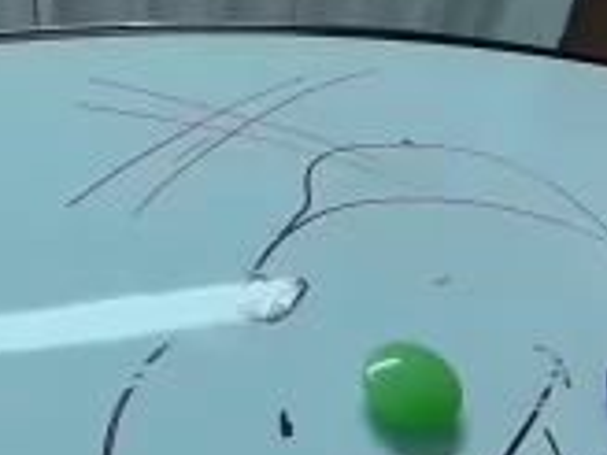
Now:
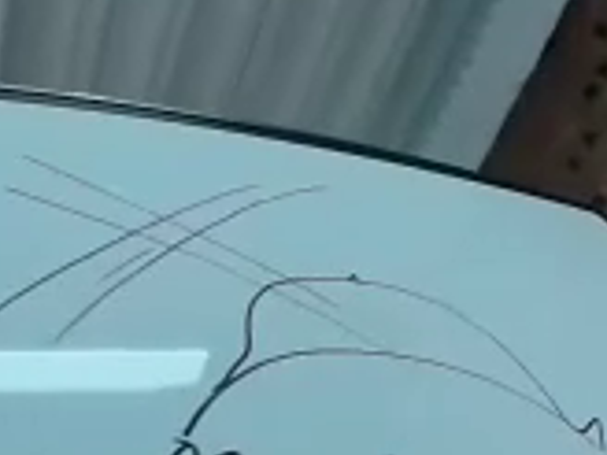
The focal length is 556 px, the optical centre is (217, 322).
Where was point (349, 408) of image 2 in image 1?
[405, 244]
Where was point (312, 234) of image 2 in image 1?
[365, 110]
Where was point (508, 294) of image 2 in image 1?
[568, 148]
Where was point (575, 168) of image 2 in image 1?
out of view
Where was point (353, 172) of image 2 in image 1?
[404, 55]
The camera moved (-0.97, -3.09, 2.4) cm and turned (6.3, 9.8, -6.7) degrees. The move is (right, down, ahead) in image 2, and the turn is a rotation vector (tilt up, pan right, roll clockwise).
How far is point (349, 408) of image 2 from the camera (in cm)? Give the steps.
Same point in image 1: (405, 244)
Lens distortion: too large to triangulate
Depth ≈ 19.5 cm
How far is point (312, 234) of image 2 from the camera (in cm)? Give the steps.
Same point in image 1: (365, 110)
Lens distortion: too large to triangulate
Depth ≈ 29.3 cm
